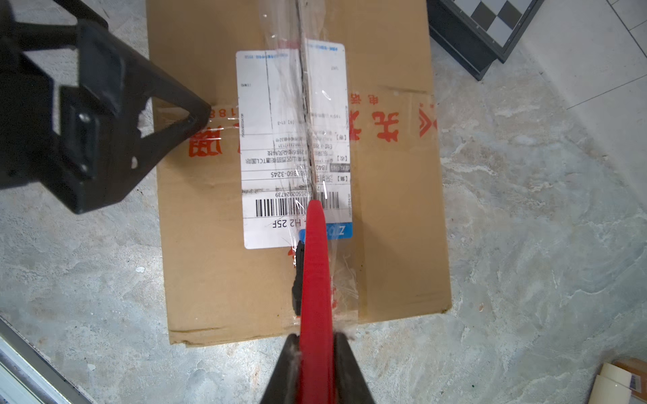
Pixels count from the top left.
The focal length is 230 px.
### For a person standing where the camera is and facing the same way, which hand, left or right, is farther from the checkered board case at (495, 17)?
left

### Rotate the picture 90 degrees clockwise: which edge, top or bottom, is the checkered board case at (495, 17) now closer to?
bottom

